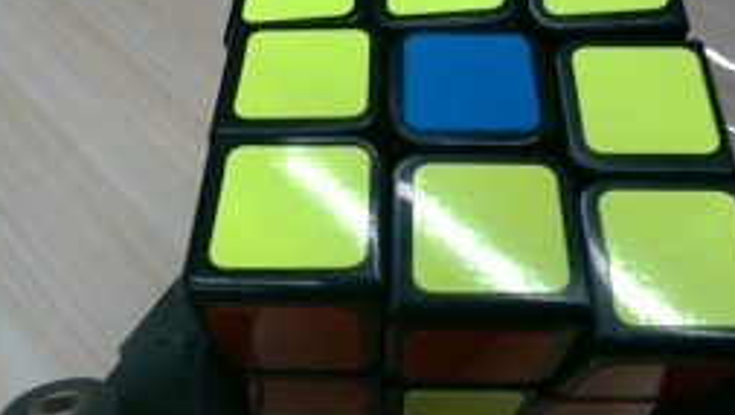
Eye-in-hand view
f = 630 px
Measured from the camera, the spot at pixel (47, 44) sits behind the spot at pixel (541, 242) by 0.13 metres.
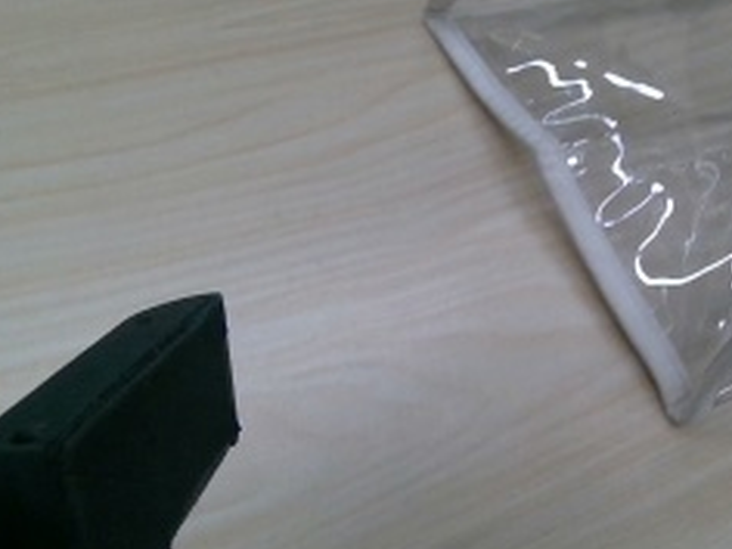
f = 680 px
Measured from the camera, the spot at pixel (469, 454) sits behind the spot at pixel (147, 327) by 0.11 metres.
